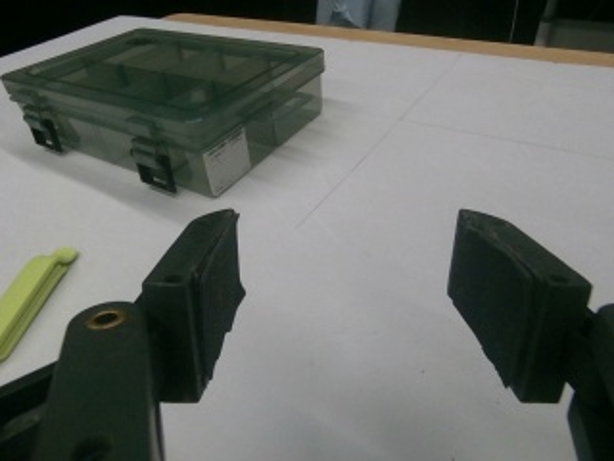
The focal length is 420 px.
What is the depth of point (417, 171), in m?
0.250
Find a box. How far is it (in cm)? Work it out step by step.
Location: (215, 81)
Opposite edges: (8, 93), (304, 126)
Size in pixels = √((304 − 8)² + (126 − 93)²) = 298 px
Real size ≈ 21.1 cm
Depth = focal length × real size ÷ size in pixels = 420 × 21.1 ÷ 298 = 29.7 cm
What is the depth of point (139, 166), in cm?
24.8
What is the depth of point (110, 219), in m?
0.240
